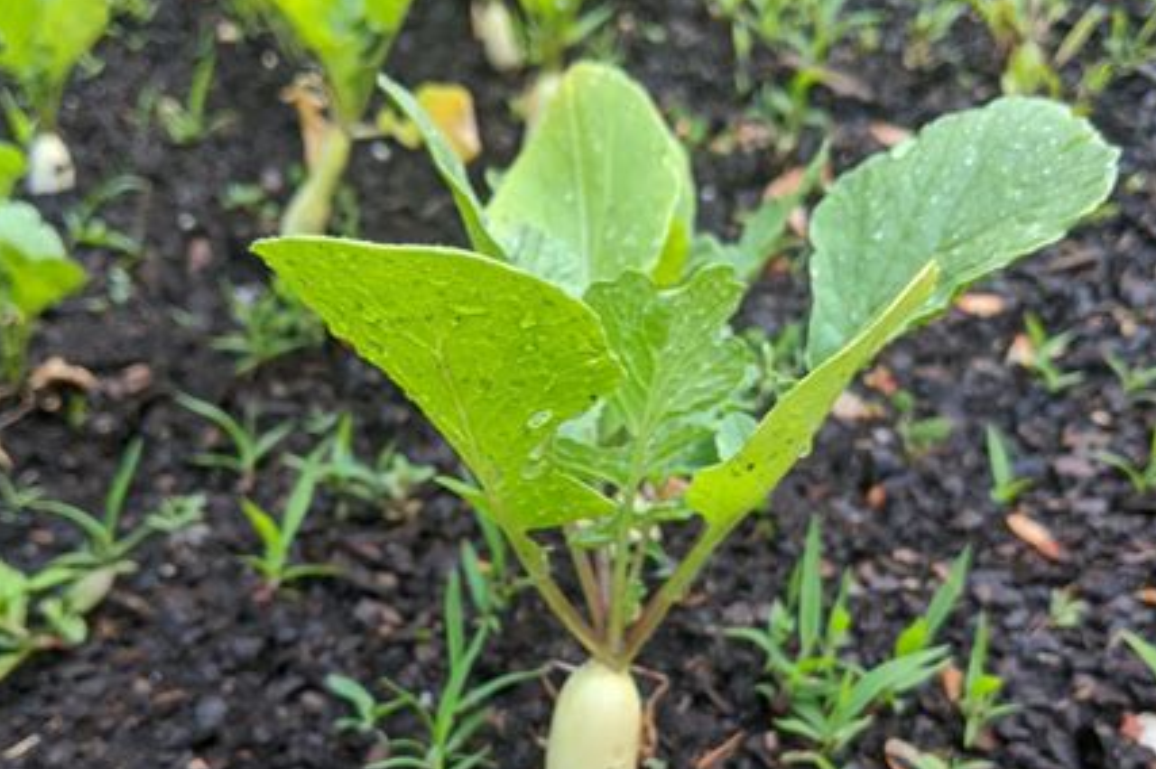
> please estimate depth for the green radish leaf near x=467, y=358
approx. 42.0 centimeters
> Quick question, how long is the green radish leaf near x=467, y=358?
approx. 9.0 centimeters
